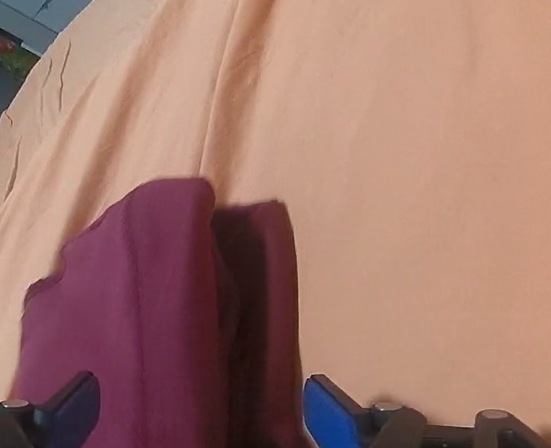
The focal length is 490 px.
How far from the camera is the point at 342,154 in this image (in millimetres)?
223

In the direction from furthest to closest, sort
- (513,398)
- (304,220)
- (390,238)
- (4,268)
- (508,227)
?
(4,268)
(304,220)
(390,238)
(508,227)
(513,398)

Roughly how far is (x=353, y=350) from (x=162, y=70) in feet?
0.95

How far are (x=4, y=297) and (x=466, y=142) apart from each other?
46.0cm

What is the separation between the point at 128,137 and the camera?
1.247ft

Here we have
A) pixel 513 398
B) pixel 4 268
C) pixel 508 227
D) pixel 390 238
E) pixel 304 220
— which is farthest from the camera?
pixel 4 268

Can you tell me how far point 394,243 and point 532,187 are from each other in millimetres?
58

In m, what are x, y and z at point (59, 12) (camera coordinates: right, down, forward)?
(-1.132, -1.186, 2.343)

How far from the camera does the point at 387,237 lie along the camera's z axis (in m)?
0.19

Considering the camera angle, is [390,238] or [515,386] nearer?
[515,386]

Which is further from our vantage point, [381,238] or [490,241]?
[381,238]

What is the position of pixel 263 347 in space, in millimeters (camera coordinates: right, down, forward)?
(-4, 50, 197)

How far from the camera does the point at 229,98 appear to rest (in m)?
0.30

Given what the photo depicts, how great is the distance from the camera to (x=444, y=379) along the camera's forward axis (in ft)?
0.50

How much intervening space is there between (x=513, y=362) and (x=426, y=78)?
4.95 inches

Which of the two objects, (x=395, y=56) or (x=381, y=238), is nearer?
(x=381, y=238)

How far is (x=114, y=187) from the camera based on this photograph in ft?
1.20

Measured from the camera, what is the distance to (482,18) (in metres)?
0.20

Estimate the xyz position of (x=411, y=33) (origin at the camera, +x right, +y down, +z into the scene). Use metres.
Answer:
(0.068, -0.092, 0.222)

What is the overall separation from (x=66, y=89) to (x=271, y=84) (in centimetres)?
97.7

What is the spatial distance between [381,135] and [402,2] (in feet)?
0.27

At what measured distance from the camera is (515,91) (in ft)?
0.57

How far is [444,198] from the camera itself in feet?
0.59
